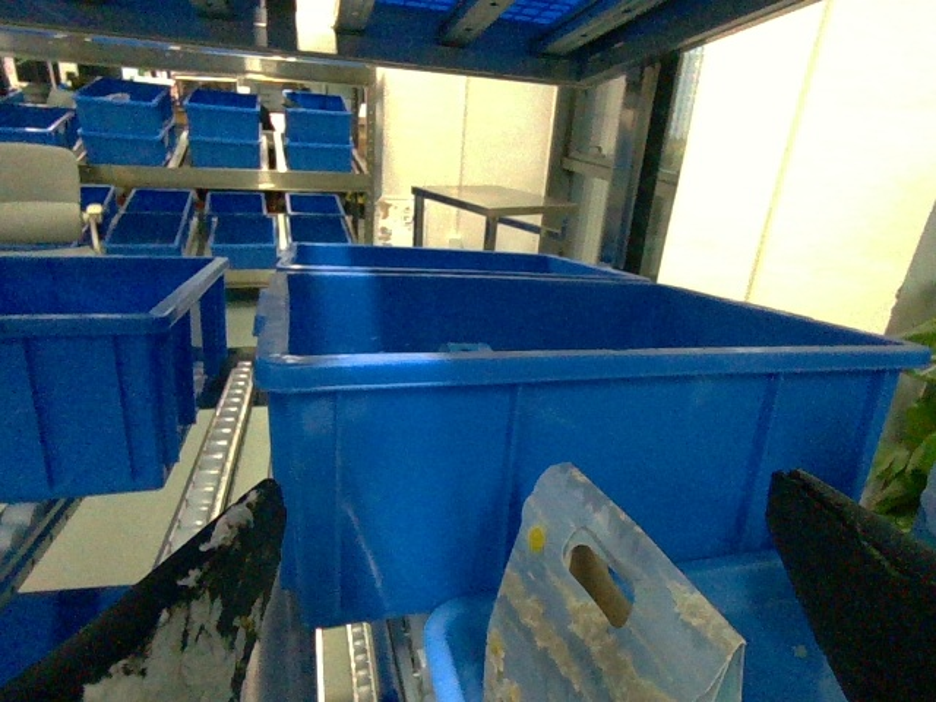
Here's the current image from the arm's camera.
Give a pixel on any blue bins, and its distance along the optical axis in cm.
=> (585,423), 35.8 cm
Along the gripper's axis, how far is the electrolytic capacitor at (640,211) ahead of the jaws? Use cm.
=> Not found
